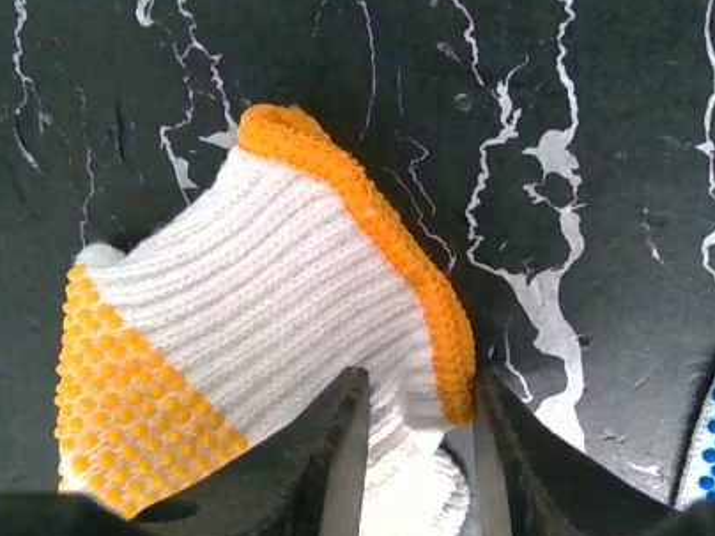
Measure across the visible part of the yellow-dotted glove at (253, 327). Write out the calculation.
Actual span ≈ 8.3 cm
Edge pixels: (64, 304), (473, 355)
Span in the image = sqrt((473 - 64)^2 + (355 - 304)^2) = 412 px
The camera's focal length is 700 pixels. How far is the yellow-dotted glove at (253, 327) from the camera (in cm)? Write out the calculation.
Distance = focal length * actual span / span in the image = 700 * 8.3 / 412 = 14.1 cm
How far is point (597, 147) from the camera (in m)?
0.136
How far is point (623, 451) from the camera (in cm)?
15.6
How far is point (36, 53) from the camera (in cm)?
14.3
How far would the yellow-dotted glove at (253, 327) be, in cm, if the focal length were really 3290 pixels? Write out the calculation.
Distance = focal length * actual span / span in the image = 3290 * 8.3 / 412 = 66.3 cm
